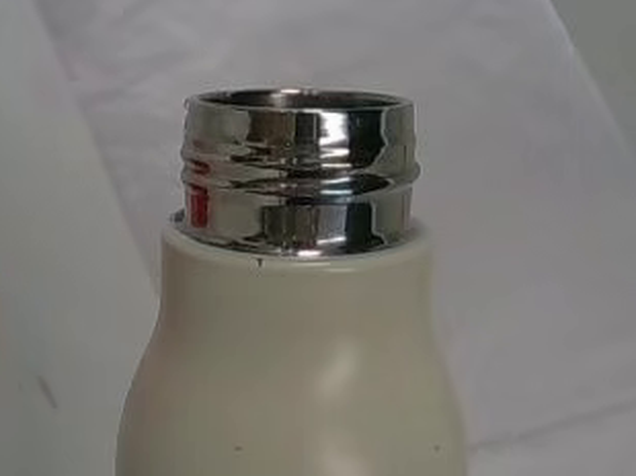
Query: quick check: the surface at <485, 140> or the surface at <321, 429> closer to cam? Use a full sentence.
Result: The nearer to the camera, of the surface at <485, 140> and the surface at <321, 429>, is the surface at <321, 429>.
Query: Give me the difference in range between the surface at <433, 9> and the surface at <156, 366>, the first being farther. Report lengths in centimetres. Use a full sentence.
Result: Seen from the camera, the surface at <433, 9> lies further off than the surface at <156, 366> by about 42.1 centimetres.
Query: What's the distance from my viewpoint to the surface at <230, 372>? Report lengths in centimetres. Use a full sentence.
Result: The z-distance from the camera to the surface at <230, 372> is 12.7 centimetres.
Query: Length of the straight line joining the surface at <485, 140> and the surface at <156, 366>? Report lengths in centimetres. Use a full sentence.
Result: As the crow flies, the surface at <485, 140> to the surface at <156, 366> is 43.5 centimetres.
Query: Along the viewing direction, how far away is the surface at <493, 234>? Report lengths in centimetres. Use a full sentence.
Result: The surface at <493, 234> appears at a camera distance of 53.3 centimetres.
Query: camera to the surface at <236, 183> distance pls
Report lengths in centimetres. Use a full sentence.
Result: Seen from the camera, the surface at <236, 183> lies at a depth of 12.6 centimetres.
Query: I'd like to know the distance between the surface at <321, 429> and the surface at <236, 183>. Report lengths in centimetres. Use a full sentence.
Result: The surface at <236, 183> lies at a distance from the surface at <321, 429> of about 4.1 centimetres.
Query: How far is it from the surface at <433, 9> over to the surface at <493, 234>? Report lengths in centimetres. Use a full sentence.
Result: The surface at <493, 234> lies at a distance from the surface at <433, 9> of about 15.7 centimetres.
